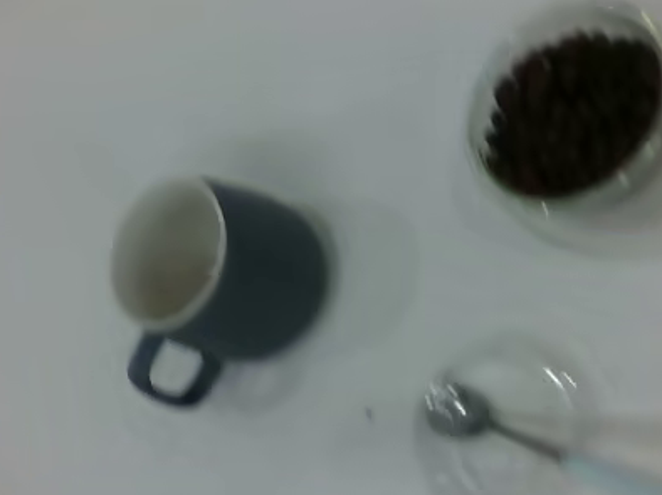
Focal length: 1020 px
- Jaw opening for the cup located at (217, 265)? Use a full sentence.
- The width of the cup located at (217, 265) is 101 mm.
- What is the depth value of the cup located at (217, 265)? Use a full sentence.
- In this image, the depth of the cup located at (217, 265) is roughly 475 mm.
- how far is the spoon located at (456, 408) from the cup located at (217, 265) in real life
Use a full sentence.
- The distance from the cup located at (217, 265) to the spoon located at (456, 408) is 133 mm.
